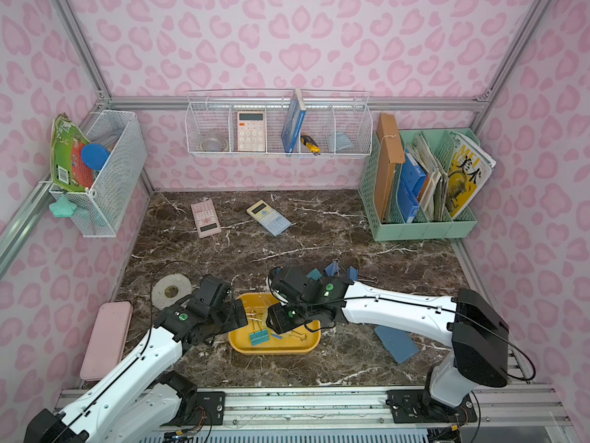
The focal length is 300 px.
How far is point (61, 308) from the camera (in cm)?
79.1
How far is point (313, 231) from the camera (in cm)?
110.0
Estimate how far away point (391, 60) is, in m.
0.898
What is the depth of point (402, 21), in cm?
82.3
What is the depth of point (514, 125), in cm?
89.3
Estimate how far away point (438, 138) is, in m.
1.050
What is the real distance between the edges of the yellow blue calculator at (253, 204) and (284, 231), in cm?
16.8
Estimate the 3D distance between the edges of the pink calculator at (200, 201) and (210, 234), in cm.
14.7
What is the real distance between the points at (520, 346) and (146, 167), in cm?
137.7
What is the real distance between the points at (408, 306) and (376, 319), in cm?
6.5
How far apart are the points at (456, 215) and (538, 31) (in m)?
0.560
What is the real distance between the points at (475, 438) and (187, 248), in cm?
93.9
